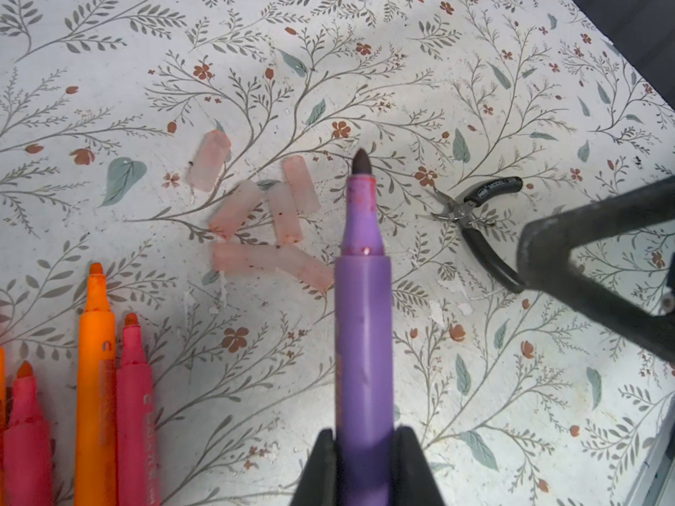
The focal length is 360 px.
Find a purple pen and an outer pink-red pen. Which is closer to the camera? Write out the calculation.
Purple pen: pixel (361, 265), depth ~ 7.9 cm
Outer pink-red pen: pixel (26, 437), depth ~ 15.2 cm
Comparison: 7.9 < 15.2
Closer to the camera: purple pen
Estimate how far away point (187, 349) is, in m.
0.19
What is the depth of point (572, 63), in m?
0.41
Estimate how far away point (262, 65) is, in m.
0.28
